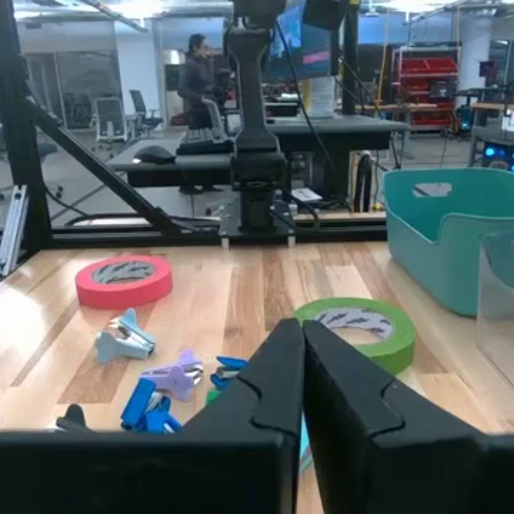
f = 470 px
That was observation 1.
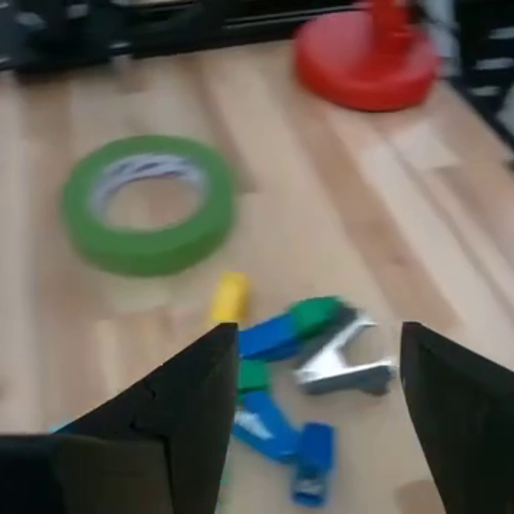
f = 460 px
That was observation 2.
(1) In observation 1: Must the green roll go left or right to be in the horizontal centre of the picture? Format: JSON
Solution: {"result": "left"}
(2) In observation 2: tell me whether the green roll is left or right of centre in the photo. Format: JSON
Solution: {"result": "left"}
